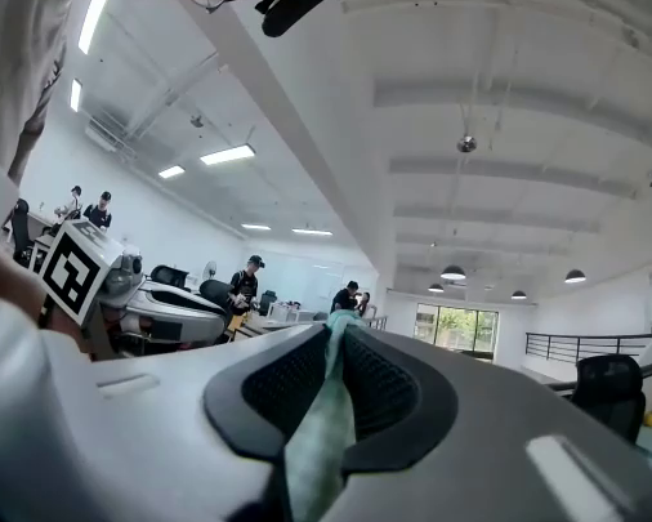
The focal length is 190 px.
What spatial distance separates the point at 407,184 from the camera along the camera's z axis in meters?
3.480

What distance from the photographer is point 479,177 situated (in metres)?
2.647

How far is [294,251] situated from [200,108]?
15.168 ft

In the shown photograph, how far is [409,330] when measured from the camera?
6240 millimetres

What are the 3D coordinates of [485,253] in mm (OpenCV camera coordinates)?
(4680, -96, 4724)

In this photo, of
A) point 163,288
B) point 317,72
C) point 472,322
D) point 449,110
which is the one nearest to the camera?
point 163,288

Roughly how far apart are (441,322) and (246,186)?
720.1 cm

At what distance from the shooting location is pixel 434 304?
5972mm

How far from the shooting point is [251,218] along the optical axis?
6387mm

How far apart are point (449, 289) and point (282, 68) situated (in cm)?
720.8

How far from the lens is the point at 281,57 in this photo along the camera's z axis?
671mm

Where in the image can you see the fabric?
[317, 435]

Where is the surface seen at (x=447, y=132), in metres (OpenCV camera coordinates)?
(1.733, -1.797, 2.087)

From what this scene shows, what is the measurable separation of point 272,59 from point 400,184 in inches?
136.73

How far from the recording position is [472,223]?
3857 mm

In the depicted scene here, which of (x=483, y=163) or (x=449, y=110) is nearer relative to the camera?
(x=449, y=110)

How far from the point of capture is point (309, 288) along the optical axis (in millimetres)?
5835

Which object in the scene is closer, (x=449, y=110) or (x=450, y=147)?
(x=449, y=110)
